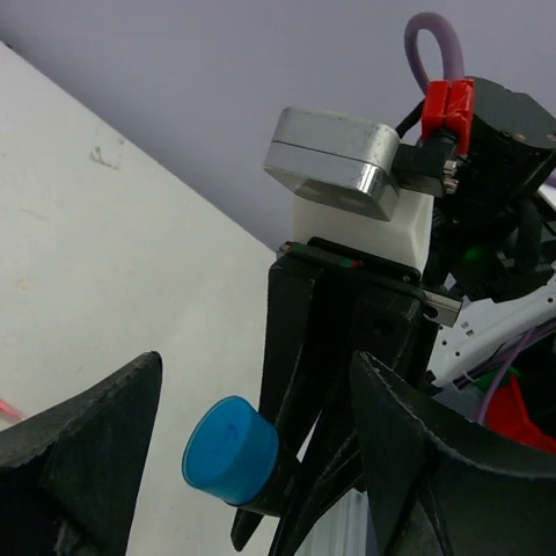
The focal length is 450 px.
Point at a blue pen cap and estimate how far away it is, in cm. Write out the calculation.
Position in the image: (231, 451)
Edges: (213, 494), (252, 408)
Apparent size = √((252 - 213)² + (494 - 408)²) = 94 px
Physical size ≈ 2.5 cm
Distance = focal length · physical size / apparent size = 450 · 2.5 / 94 = 12.0 cm
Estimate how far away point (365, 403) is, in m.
0.119
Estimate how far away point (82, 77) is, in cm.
74.5
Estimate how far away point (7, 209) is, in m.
0.496
